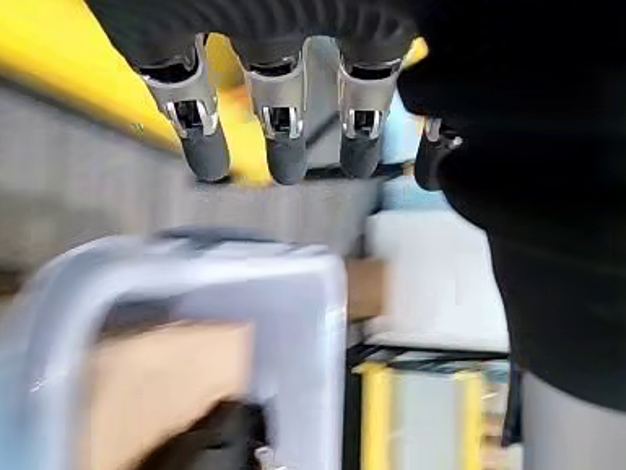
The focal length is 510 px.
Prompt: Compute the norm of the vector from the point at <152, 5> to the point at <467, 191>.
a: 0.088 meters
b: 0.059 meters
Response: b

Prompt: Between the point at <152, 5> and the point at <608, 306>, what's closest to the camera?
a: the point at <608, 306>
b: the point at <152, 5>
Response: a

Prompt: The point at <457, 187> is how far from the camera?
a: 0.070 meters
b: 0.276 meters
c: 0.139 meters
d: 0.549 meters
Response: a

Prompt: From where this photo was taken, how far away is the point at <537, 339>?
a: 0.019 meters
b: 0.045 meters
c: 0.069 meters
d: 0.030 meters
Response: c

